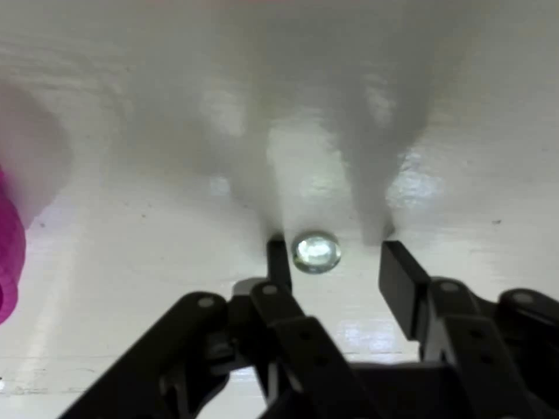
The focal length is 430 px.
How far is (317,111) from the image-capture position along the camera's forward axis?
130mm

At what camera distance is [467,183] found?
157mm

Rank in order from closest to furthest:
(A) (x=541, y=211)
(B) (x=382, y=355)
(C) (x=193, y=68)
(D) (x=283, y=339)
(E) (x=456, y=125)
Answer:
(D) (x=283, y=339) → (C) (x=193, y=68) → (E) (x=456, y=125) → (A) (x=541, y=211) → (B) (x=382, y=355)

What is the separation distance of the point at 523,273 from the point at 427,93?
0.377ft

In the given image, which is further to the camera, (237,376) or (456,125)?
(237,376)

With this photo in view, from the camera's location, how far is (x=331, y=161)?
14.3 centimetres

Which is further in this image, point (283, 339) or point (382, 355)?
point (382, 355)

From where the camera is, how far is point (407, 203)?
16.1cm

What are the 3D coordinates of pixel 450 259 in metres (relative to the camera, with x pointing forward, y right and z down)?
(0.187, 0.073, 0.021)

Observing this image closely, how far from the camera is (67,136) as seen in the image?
126 mm

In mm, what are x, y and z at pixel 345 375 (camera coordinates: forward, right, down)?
(83, 13, 32)

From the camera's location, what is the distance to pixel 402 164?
0.148 meters

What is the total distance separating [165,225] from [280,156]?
0.166 ft

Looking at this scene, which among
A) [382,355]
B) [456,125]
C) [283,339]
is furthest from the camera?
[382,355]

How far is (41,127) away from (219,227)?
6.8 centimetres

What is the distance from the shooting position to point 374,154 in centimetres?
14.3

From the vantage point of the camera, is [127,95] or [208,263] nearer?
[127,95]

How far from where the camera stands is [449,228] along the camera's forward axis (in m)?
0.172

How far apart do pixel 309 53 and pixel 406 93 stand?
0.109 feet

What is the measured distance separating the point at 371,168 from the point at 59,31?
101 mm

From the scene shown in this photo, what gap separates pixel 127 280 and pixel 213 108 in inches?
3.48

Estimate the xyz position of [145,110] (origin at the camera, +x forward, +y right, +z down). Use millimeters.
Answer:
(124, -39, -29)

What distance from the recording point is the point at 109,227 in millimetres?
154
